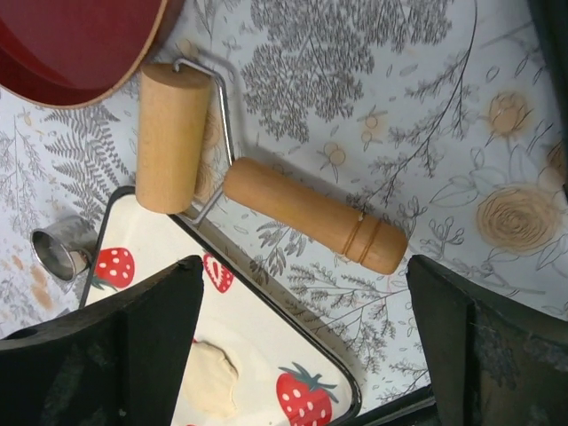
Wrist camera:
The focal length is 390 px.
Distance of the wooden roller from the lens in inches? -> 9
